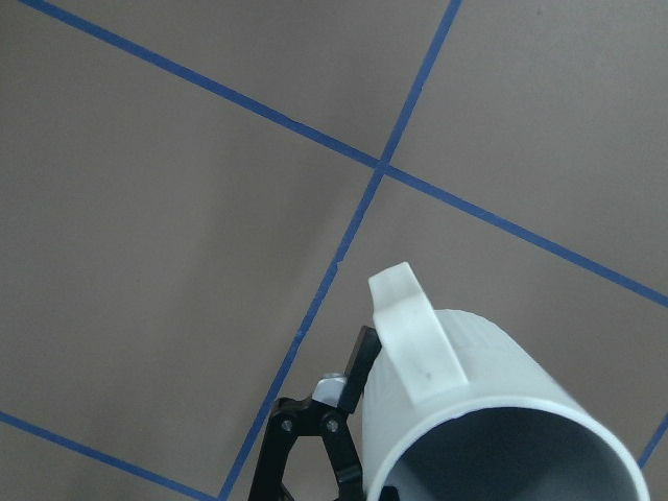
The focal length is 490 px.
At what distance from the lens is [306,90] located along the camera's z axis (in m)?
0.451

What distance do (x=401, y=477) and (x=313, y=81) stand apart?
0.349 meters

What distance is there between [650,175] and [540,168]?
11.0 cm

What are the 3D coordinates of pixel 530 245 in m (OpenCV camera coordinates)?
(0.194, -0.007, 0.480)

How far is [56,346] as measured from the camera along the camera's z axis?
48.8 centimetres

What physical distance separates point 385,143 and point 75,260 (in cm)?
32.1

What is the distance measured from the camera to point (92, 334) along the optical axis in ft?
1.598

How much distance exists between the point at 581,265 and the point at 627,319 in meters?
0.077

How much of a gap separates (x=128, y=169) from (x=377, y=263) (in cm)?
25.4

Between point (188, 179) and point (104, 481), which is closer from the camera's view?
point (188, 179)

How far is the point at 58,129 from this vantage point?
0.453m

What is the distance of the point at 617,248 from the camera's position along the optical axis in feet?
1.581

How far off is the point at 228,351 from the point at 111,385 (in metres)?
0.126

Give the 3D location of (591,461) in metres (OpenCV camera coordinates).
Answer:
(0.097, 0.079, 0.183)

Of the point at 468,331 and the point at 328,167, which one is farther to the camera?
the point at 328,167

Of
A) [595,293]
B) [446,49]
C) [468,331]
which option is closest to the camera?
[468,331]

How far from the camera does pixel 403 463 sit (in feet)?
0.772

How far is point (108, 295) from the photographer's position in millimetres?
481

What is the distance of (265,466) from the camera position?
0.208 metres

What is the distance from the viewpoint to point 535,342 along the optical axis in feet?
1.630

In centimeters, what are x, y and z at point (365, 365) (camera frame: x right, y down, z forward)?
(1.3, 4.8, 20.7)

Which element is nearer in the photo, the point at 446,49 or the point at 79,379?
the point at 446,49

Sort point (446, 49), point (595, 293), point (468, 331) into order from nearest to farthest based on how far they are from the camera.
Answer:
1. point (468, 331)
2. point (446, 49)
3. point (595, 293)
